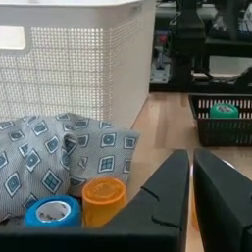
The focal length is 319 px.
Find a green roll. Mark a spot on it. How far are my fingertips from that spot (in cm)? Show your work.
Where the fingertips would meet: at (192, 161), depth: about 11.0 cm
Green roll: at (223, 109), depth: about 52.3 cm
Ahead = object depth - fingertip depth = 52.3 - 11.0 = 41.3 cm
Right of the fingertips: about 9.1 cm
Down from the fingertips: about -1.3 cm
Total distance = sqrt(ahead^2 + right^2 + down^2) = sqrt(41.3^2 + 9.1^2 + (-1.3)^2) = 42.3 cm
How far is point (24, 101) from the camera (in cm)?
41.3
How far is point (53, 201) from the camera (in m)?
0.31
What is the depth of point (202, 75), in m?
0.82
